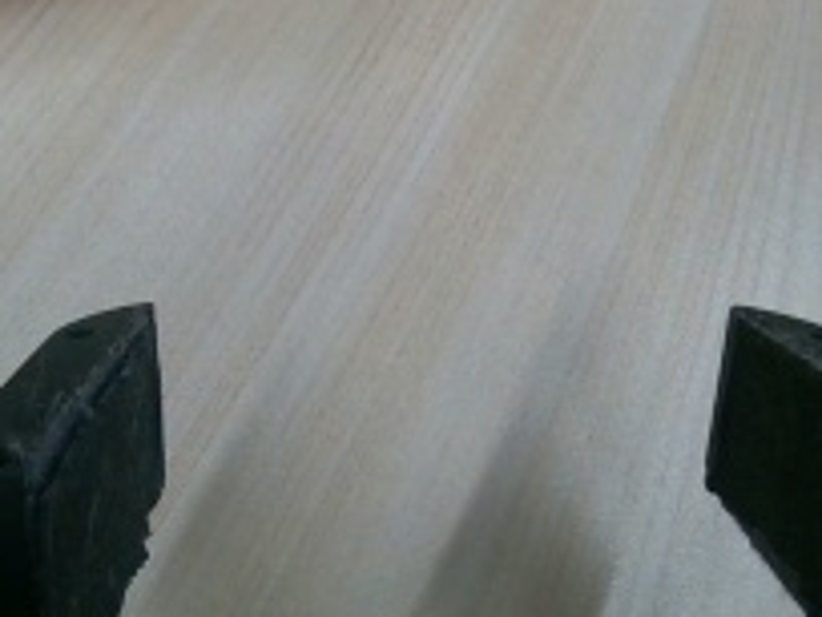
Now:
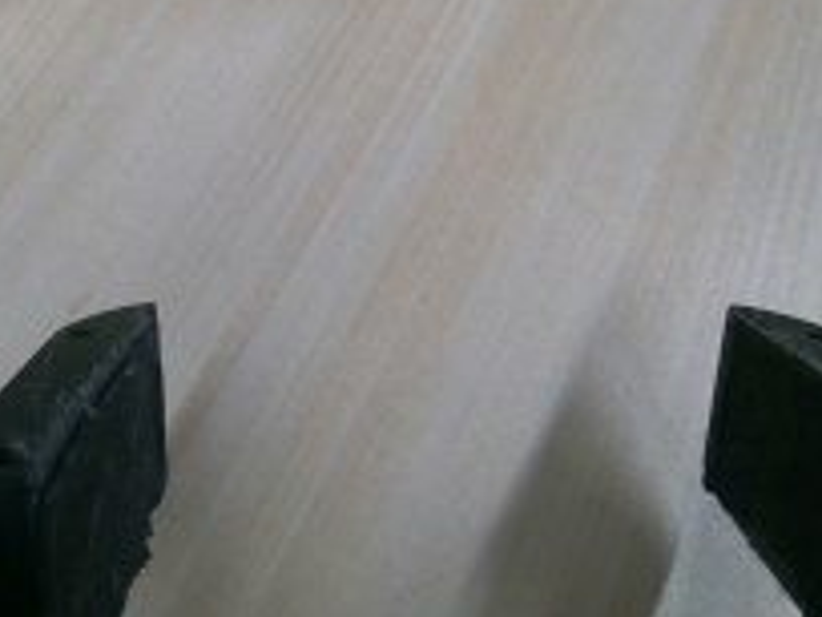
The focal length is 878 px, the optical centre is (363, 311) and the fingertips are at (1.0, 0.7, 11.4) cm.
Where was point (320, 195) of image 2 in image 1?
[307, 257]
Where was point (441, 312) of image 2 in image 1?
[418, 365]
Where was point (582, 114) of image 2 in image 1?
[549, 181]
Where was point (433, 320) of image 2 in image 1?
[410, 371]
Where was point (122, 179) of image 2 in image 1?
[125, 243]
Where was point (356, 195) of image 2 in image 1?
[340, 256]
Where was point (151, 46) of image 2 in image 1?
[151, 120]
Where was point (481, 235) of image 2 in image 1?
[455, 295]
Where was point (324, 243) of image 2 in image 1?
[310, 301]
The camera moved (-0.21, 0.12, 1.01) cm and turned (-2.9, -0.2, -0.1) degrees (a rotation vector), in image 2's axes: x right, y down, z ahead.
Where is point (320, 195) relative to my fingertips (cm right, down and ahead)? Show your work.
In image 1: (307, 257)
Lens distortion: small
Without the rotation = (307, 257) rotated by (2.9, 0.2, 0.1) degrees = (310, 212)
Shift in y = 212 − 195 = 17 px
Pixels from centre = 212 − 311 = -99 px
Depth = (focal length × move down − pixels from centre × move ahead) ÷ shift = (878 × 0.12 − (-99) × 1.01) ÷ 17 = (105.36 − (-99.99)) ÷ 17 = 205.35 ÷ 17 = 12.1 cm
Right of the camera = (x − centre x) × depth ÷ focal length = (320 − 363) × 12.1 ÷ 878 = -0.6 cm
Down from the camera = (y − centre y) × depth ÷ focal length = (195 − 311) × 12.1 ÷ 878 = -1.6 cm
From the fingertips = (right, down, depth) − fingertips = (-0.6, -1.6, 12.1) − (1.0, 0.7, 11.4) = (-1.6, -2.3, 0.7) cm
Between the fingers? no
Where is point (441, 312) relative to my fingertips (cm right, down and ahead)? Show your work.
In image 1: (418, 365)
Lens distortion: small
Without the rotation = (418, 365) rotated by (2.9, 0.2, 0.1) degrees = (421, 321)
Shift in x = 421 − 441 = -20 px
Pixels from centre = 421 − 363 = 58 px
Depth = (focal length × move right − pixels from centre × move ahead) ÷ shift = (878 × (-0.21) − 58 × 1.01) ÷ (-20) = (-184.38 − 58.58) ÷ (-20) = -242.96 ÷ (-20) = 12.1 cm
Right of the camera = (x − centre x) × depth ÷ focal length = (441 − 363) × 12.1 ÷ 878 = 1.1 cm
Down from the camera = (y − centre y) × depth ÷ focal length = (312 − 311) × 12.1 ÷ 878 = 0.0 cm
From the fingertips = (right, down, depth) − fingertips = (1.1, 0.0, 12.1) − (1.0, 0.7, 11.4) = (0.1, -0.7, 0.7) cm
Between the fingers? maybe
